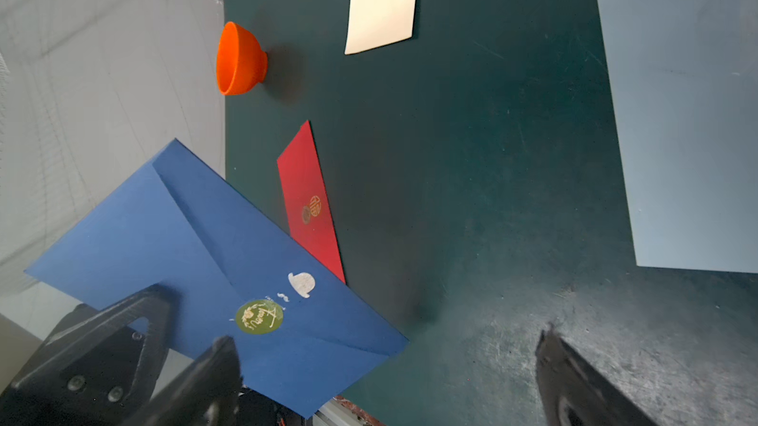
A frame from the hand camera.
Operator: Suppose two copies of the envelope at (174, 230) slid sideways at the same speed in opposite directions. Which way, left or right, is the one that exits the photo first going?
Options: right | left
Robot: left
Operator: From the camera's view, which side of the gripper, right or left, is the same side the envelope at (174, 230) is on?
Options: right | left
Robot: left
